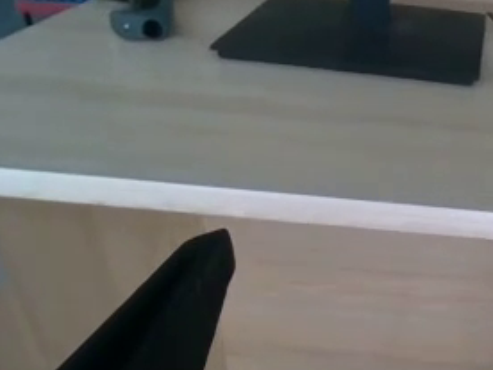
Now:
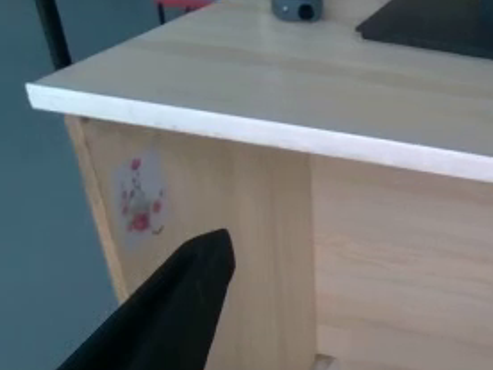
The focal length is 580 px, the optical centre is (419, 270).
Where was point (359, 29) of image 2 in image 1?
[215, 47]
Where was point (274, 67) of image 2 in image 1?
[107, 101]
